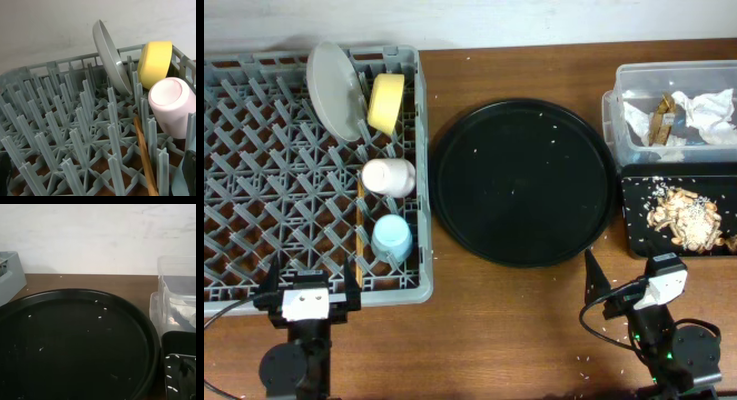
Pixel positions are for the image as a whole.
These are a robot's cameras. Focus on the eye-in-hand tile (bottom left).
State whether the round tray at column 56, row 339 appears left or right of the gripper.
left
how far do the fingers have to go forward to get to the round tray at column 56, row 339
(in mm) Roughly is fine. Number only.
228
